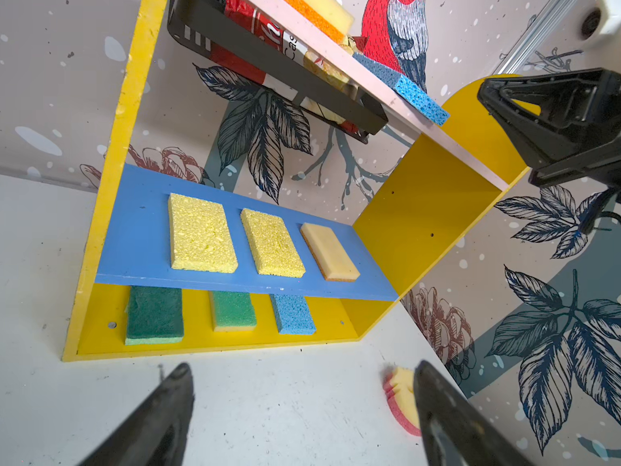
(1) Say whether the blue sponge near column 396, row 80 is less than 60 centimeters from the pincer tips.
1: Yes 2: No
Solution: 1
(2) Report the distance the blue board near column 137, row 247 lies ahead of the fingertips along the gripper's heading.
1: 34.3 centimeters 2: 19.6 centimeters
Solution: 2
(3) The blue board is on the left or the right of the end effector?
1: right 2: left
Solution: 2
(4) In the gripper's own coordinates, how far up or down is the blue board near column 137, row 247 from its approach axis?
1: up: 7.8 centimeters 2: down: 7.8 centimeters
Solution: 2
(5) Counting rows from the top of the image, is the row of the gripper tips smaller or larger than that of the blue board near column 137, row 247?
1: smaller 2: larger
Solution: 2
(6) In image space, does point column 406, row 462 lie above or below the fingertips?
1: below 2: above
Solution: 1
